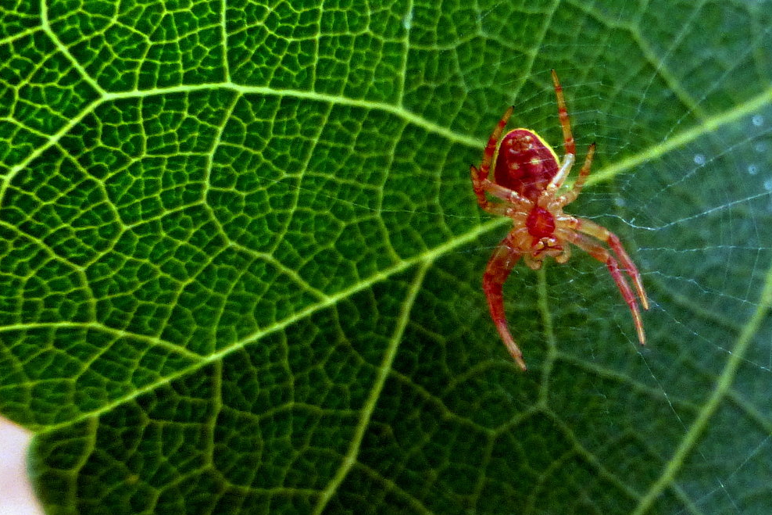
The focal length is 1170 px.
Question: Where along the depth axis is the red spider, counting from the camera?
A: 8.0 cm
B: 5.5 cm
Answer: B

